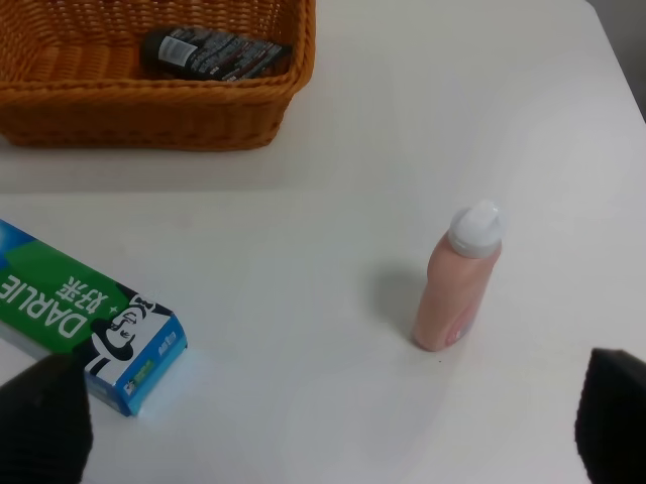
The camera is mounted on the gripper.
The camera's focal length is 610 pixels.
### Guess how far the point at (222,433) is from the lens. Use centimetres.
37.4 centimetres from the camera.

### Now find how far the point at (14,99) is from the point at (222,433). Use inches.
Around 10.7 inches, point to point.

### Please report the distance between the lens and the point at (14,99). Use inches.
Around 16.9 inches.

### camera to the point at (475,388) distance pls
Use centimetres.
That's 39.0 centimetres.

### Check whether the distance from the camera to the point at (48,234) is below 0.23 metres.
no

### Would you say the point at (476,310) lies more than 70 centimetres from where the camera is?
no

